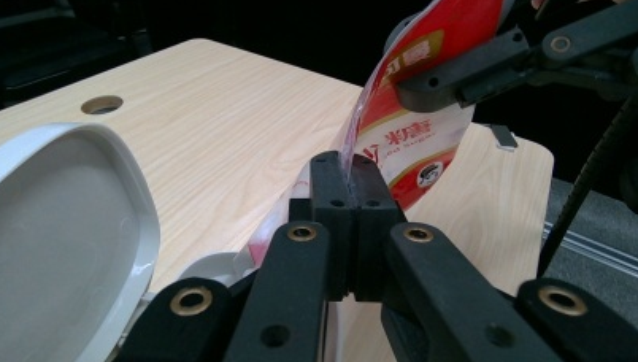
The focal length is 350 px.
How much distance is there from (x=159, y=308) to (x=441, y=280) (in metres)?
0.049

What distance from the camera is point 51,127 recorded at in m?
0.100

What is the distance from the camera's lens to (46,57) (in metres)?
1.005

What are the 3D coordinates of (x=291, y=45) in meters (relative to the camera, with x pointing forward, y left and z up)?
(1.264, 0.102, 0.498)

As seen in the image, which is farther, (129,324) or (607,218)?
(607,218)

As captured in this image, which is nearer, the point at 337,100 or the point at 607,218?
the point at 337,100

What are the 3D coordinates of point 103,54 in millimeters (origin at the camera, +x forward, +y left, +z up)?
(1068, 673, 395)

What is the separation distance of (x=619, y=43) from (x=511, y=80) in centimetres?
2.8

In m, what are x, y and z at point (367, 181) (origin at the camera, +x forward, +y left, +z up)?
(0.096, -0.013, 0.000)

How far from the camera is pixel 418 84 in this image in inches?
4.65

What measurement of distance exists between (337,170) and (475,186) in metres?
0.299

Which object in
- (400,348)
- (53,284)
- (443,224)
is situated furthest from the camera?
(443,224)

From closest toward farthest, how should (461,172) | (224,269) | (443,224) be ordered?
(224,269), (443,224), (461,172)

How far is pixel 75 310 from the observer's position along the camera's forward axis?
117mm

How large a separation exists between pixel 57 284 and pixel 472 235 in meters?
0.300

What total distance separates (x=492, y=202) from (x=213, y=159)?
0.292m

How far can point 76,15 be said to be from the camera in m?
1.437

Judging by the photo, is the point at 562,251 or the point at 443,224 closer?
the point at 443,224

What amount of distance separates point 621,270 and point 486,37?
1.355 meters

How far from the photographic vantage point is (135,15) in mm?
1218

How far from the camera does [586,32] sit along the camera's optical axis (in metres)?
0.099

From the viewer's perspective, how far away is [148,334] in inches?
2.05

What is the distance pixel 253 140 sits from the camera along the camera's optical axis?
0.401 m
